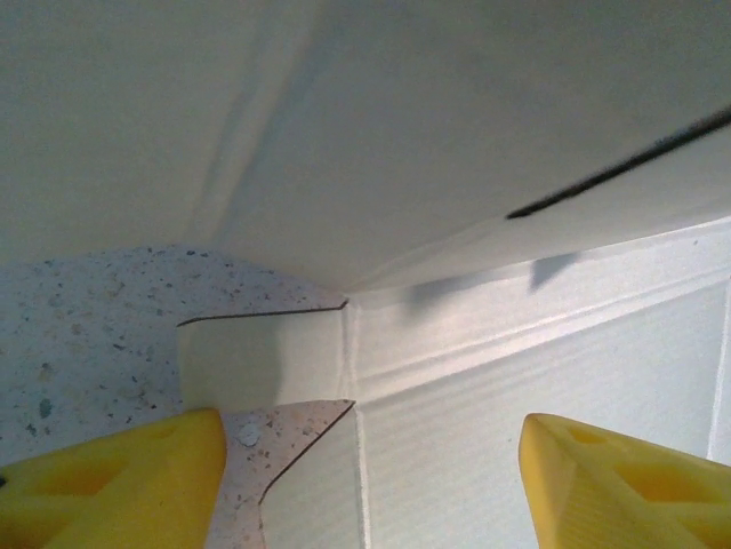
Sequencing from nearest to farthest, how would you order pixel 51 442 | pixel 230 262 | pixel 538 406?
pixel 51 442 < pixel 230 262 < pixel 538 406

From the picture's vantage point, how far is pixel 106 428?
5.59 inches

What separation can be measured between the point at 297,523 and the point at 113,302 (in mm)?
101

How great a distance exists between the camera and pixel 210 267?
16.6cm

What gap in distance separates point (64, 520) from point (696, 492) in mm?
89

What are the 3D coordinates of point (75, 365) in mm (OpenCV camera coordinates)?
(-94, 30, 143)

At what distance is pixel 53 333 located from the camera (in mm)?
142

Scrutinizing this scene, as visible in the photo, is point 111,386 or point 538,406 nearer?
point 111,386

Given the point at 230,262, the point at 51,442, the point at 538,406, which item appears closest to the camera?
the point at 51,442

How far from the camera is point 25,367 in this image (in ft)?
0.452

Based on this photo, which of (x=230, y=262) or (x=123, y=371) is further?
(x=230, y=262)

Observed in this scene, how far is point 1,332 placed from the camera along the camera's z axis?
0.137 metres

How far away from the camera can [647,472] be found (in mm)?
71

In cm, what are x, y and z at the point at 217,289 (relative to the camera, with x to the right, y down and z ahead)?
(-5.5, 0.6, 16.5)

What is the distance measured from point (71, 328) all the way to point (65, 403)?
2.4cm

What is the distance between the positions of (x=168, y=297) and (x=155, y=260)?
0.014 meters

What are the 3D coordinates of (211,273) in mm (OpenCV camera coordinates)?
(-57, 0, 165)

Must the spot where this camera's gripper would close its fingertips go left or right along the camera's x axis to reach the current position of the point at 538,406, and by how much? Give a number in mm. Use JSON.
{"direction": "right", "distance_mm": 76}

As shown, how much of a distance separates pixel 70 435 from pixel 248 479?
0.058 metres

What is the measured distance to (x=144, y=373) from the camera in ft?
0.492

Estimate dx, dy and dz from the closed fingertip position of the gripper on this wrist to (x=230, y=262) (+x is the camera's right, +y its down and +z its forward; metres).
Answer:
(-0.053, -0.039, 0.076)

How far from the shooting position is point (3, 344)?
137 millimetres

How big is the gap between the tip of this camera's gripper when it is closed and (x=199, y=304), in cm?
9.5

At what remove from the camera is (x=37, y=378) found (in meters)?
0.138

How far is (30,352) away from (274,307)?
7.9cm
